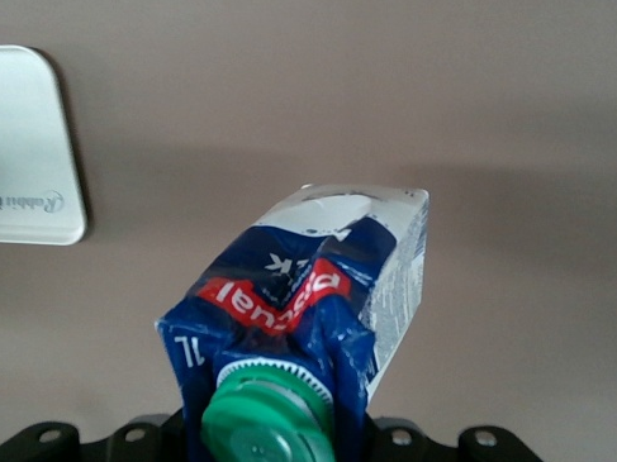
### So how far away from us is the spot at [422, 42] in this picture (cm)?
Maybe 43.0 centimetres.

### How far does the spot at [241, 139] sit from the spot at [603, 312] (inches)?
The distance is about 16.5 inches.

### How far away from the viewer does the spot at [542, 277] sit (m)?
About 0.507 metres.

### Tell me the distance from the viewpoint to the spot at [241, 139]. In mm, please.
About 495 millimetres from the camera.

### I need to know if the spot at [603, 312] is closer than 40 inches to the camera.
Yes

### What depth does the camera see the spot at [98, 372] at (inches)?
The camera is 26.2 inches from the spot at [98, 372].

